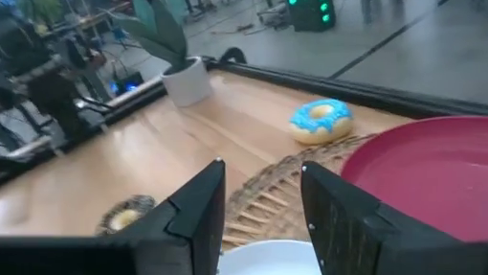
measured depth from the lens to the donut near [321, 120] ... 39.6 cm.
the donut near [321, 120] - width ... 8.1 cm.
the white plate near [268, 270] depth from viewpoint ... 24.9 cm.
